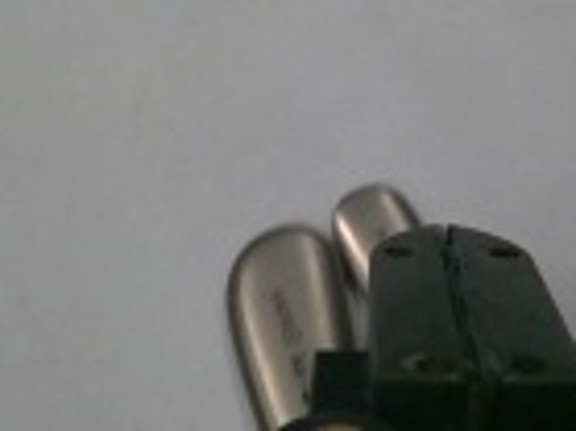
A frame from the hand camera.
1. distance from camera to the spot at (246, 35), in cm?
16.3 cm
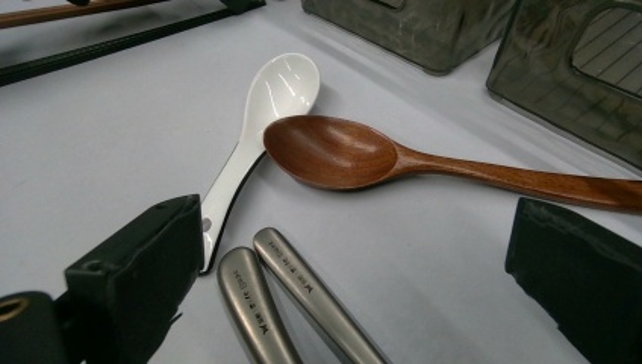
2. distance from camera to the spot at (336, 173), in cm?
15.5 cm
